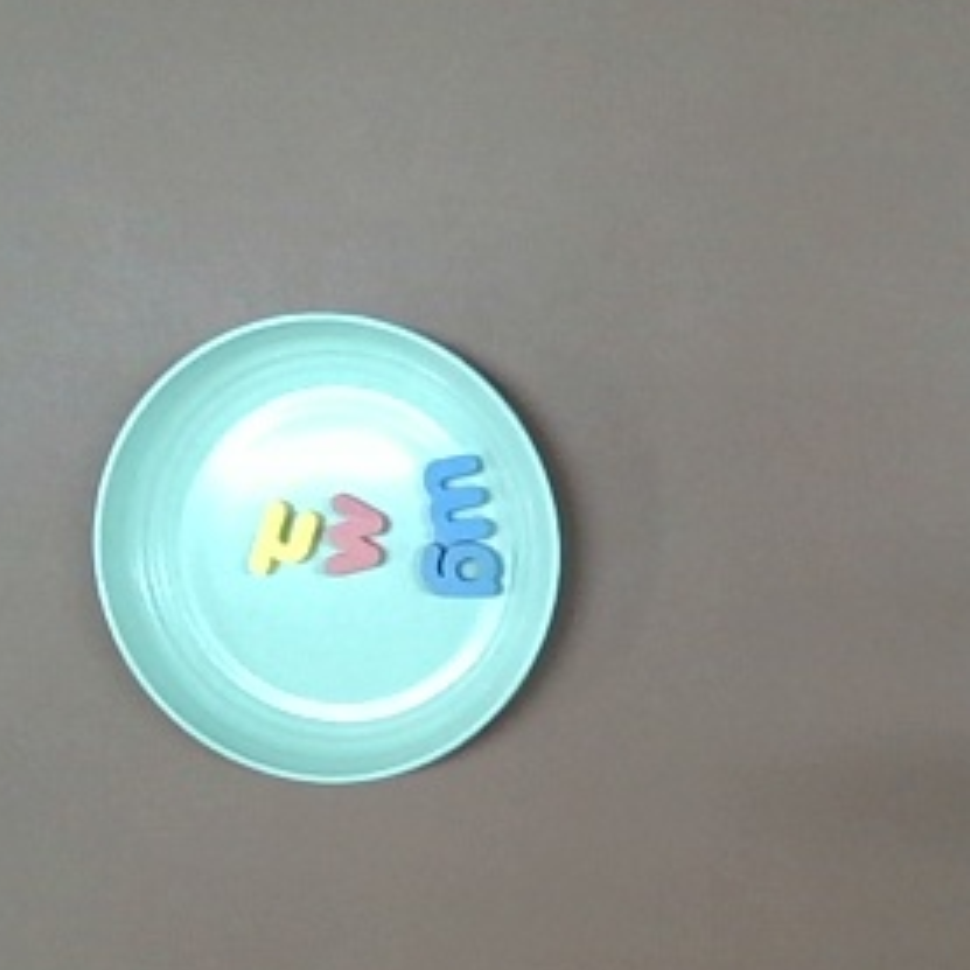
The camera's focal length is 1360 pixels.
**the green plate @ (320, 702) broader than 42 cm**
no

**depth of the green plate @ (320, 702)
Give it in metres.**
0.604 m

